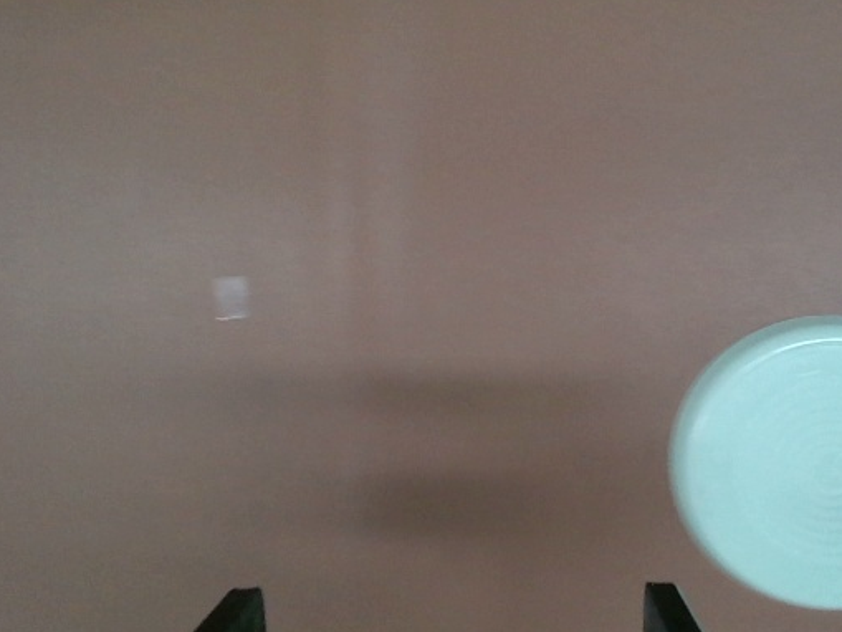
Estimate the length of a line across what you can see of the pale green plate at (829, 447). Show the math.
True span ~ 16.9 cm
Edge pixels: (830, 318), (830, 608)
Span in the image = 608 - 318 = 290 px
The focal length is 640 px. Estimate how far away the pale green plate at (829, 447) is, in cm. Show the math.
Depth = focal length * true span / span in the image = 640 * 16.9 / 290 = 37.3 cm
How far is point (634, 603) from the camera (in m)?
0.413
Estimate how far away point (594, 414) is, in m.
0.413
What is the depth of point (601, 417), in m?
0.412
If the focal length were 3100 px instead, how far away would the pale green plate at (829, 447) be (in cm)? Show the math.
Depth = focal length * true span / span in the image = 3100 * 16.9 / 290 = 180.7 cm
